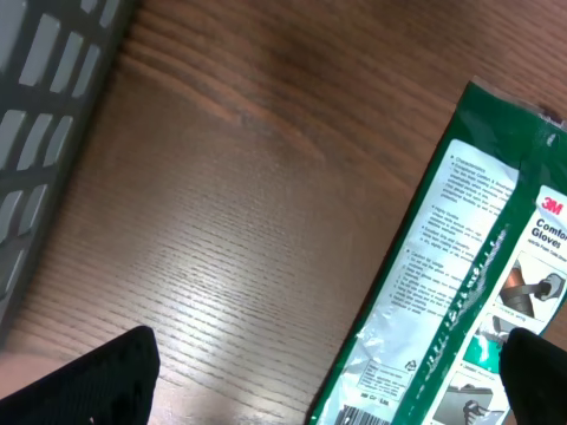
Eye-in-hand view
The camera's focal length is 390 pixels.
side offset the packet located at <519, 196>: Right: 0.128m
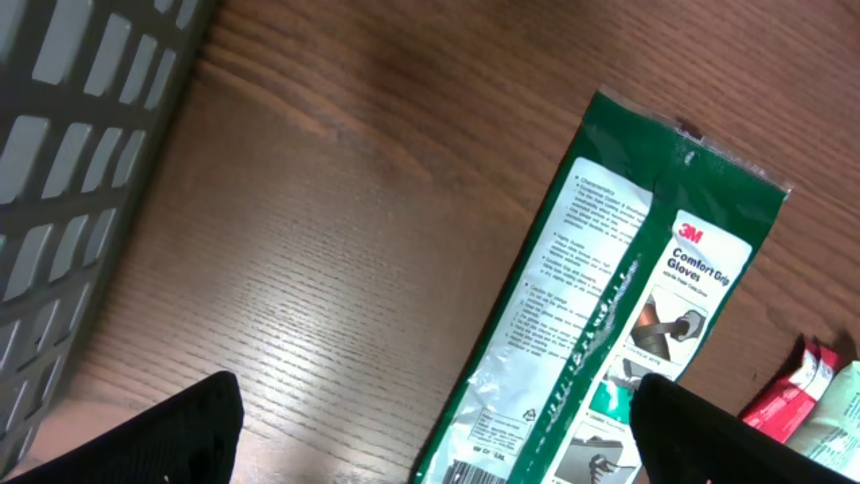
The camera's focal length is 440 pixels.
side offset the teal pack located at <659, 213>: Right: 0.133m
